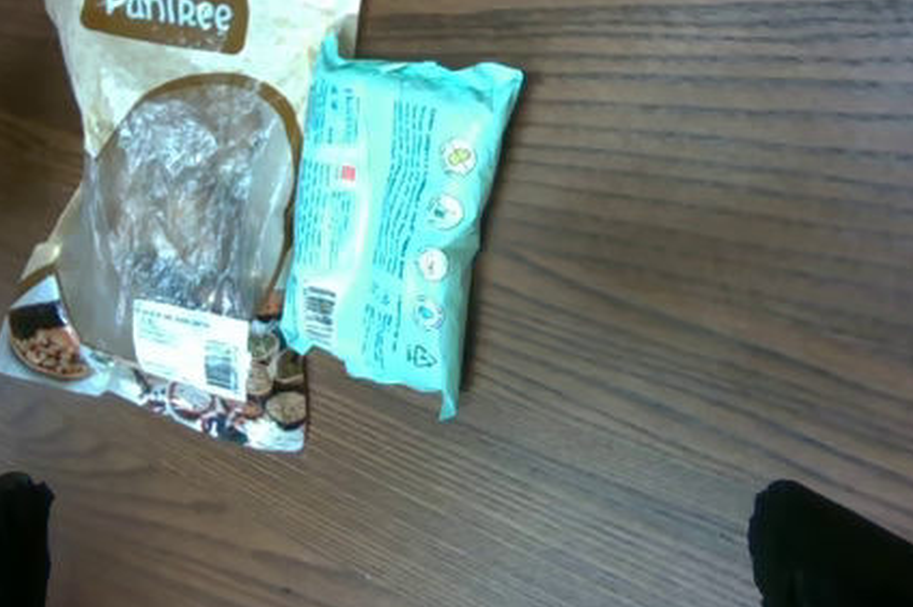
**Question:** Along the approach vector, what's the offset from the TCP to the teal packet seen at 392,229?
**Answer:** 15.5 cm.

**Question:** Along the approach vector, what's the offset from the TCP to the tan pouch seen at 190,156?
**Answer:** 19.8 cm.

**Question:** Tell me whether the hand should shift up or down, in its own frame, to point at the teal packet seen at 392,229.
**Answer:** Down.

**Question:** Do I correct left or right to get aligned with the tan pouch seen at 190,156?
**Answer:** Left.

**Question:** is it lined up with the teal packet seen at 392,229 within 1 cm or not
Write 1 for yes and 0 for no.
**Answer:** 0

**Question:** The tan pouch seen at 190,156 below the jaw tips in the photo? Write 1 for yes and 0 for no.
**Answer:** 0.

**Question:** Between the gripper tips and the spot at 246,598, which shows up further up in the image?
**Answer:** The gripper tips.

